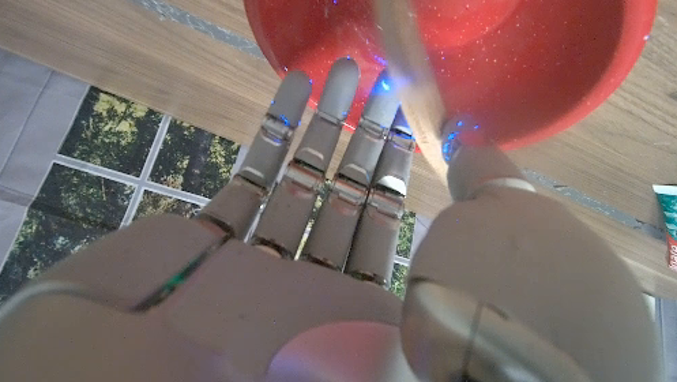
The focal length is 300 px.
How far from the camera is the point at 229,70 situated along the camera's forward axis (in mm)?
309

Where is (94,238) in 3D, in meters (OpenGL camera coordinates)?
(-0.341, -0.061, -0.440)

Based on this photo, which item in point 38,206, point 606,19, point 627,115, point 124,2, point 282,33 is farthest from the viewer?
point 38,206

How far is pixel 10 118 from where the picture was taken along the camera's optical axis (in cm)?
44.5

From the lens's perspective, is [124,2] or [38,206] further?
[38,206]

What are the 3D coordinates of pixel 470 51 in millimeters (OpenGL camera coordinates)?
(82, 80, -186)

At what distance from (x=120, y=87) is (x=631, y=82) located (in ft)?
1.814

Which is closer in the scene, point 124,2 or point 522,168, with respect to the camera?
point 124,2

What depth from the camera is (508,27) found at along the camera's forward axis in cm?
16.6

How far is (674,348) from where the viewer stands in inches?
23.61

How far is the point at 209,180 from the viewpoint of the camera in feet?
1.603

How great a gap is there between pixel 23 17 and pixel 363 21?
39.1 centimetres

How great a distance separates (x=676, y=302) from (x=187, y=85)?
3.179ft

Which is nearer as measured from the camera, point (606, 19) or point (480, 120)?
point (606, 19)

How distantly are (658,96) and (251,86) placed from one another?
1.062 feet

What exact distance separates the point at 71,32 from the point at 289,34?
0.318 m

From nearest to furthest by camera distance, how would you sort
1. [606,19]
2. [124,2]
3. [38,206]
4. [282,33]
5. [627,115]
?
1. [606,19]
2. [282,33]
3. [627,115]
4. [124,2]
5. [38,206]

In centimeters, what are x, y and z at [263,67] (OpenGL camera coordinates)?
(-6.9, 10.6, -28.6)

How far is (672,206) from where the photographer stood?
0.865 feet

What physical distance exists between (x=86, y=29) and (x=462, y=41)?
1.213 ft

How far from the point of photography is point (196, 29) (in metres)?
0.266

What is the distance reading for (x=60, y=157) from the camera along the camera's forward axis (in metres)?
0.450

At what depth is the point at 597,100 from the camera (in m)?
0.125
